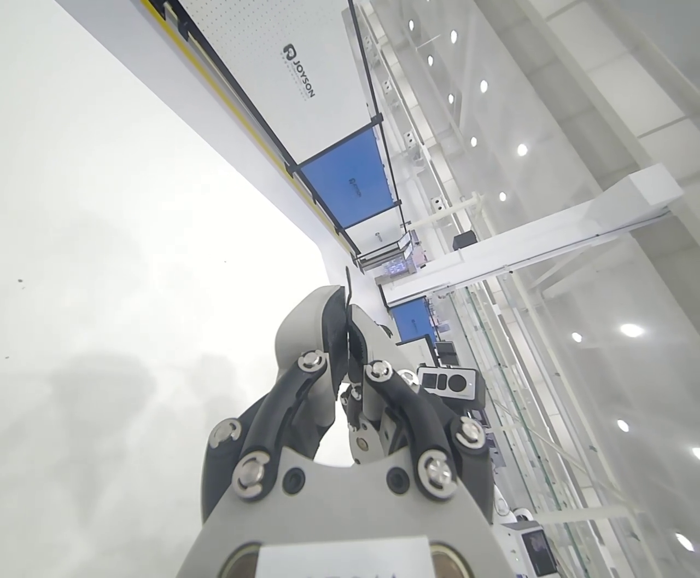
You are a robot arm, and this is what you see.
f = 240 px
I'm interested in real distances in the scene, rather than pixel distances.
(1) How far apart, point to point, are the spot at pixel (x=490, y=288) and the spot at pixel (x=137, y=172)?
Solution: Around 5.22 meters.
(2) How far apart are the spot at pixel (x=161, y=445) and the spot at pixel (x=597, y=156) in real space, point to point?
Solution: Around 3.79 meters.
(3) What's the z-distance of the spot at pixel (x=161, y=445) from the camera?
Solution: Around 0.20 meters.
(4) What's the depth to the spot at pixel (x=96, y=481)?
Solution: Around 0.16 meters.
